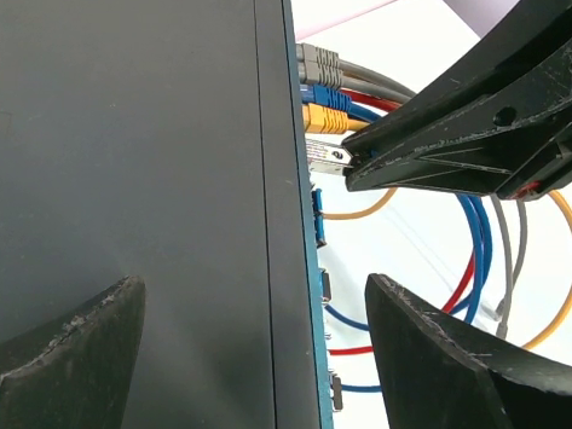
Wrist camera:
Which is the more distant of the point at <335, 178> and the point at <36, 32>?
The point at <335, 178>.
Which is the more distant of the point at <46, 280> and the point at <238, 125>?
The point at <238, 125>.
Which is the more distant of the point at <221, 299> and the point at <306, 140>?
The point at <306, 140>.
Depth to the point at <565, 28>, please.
20.2 centimeters.
